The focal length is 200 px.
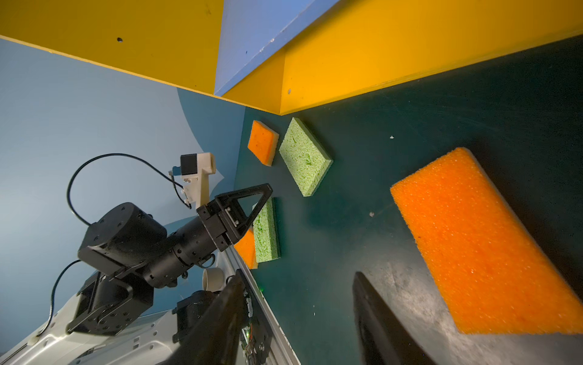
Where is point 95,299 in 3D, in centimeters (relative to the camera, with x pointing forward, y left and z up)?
(25.5, 24.7, -15.5)

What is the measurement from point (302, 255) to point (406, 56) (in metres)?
0.297

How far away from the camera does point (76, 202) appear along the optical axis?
523mm

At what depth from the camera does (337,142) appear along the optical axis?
11.79 inches

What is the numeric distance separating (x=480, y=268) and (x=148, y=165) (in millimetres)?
664

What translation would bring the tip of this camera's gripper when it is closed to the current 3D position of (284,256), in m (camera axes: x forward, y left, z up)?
(0.294, 0.016, -0.109)

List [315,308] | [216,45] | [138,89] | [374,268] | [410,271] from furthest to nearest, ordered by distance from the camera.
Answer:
[138,89], [216,45], [315,308], [374,268], [410,271]

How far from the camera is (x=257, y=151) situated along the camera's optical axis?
0.482m

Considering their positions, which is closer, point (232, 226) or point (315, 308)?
point (232, 226)

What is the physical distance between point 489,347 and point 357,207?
14.8 centimetres

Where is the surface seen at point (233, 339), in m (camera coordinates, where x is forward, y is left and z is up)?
(0.083, 0.024, -0.065)

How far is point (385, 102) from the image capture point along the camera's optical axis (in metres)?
0.242

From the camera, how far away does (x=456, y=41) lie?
0.177 m

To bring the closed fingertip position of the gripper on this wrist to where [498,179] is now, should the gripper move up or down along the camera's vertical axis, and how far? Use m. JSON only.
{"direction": "up", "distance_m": 0.041}

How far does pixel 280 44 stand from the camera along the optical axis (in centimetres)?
18.2

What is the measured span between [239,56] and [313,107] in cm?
14.8

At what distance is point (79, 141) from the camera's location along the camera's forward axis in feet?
1.645

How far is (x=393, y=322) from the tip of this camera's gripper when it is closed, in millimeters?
44

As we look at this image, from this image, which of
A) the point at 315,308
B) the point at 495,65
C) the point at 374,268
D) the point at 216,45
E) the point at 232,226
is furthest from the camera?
the point at 216,45

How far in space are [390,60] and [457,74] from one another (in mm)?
68

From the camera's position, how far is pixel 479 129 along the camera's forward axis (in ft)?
0.553

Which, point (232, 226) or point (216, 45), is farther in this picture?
point (216, 45)

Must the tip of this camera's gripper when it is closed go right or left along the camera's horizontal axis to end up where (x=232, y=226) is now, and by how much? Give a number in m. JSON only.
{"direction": "left", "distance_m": 0.079}

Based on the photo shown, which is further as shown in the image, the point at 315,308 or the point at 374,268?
the point at 315,308

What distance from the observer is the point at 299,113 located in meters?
0.387

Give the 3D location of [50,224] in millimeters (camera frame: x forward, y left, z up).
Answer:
(506, 601, -134)

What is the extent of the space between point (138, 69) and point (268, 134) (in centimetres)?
23.5
